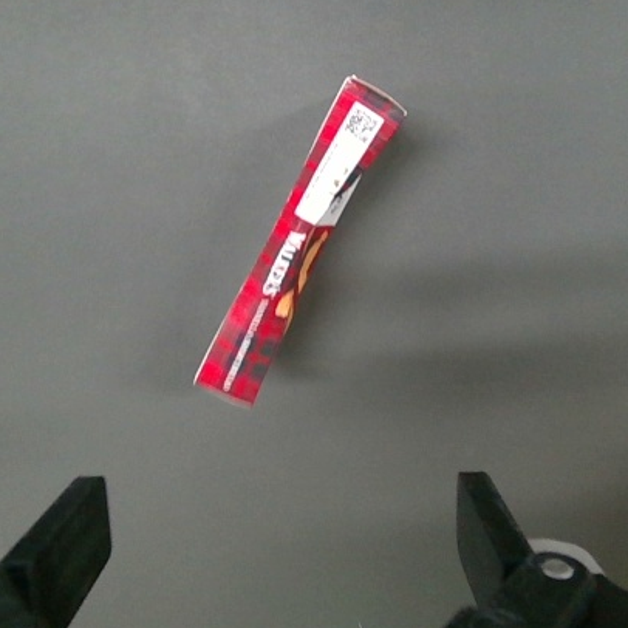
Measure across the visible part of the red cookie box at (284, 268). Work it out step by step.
Real span ≈ 21.1 cm
Edges: (218, 394), (379, 89)
Apparent span = √((379 − 218)² + (394 − 89)²) = 345 px
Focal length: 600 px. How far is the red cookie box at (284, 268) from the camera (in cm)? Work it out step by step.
Depth = focal length × real span / apparent span = 600 × 21.1 / 345 = 36.7 cm
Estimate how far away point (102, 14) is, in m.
0.43
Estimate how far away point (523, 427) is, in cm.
48.7
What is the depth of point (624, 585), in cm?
51.8
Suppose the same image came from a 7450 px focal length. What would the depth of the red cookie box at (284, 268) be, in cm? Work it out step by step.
Depth = focal length × real span / apparent span = 7450 × 21.1 / 345 = 455.6 cm
